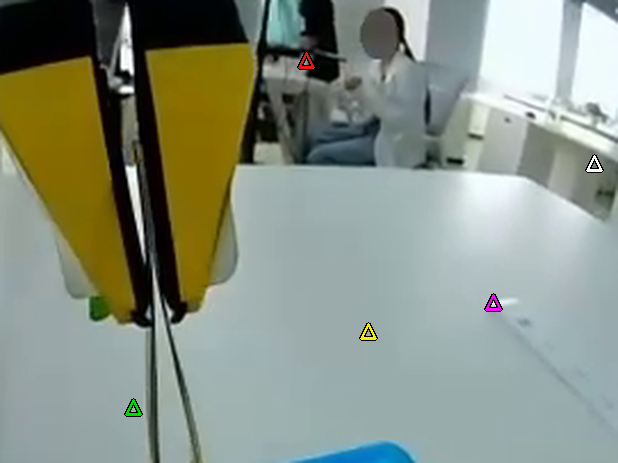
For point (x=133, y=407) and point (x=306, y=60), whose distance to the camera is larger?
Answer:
point (x=306, y=60)
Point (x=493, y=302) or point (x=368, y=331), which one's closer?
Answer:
point (x=368, y=331)
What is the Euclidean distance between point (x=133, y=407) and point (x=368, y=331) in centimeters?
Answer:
20.6
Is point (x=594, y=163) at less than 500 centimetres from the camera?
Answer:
Yes
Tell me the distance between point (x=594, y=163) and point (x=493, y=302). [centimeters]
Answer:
279.7
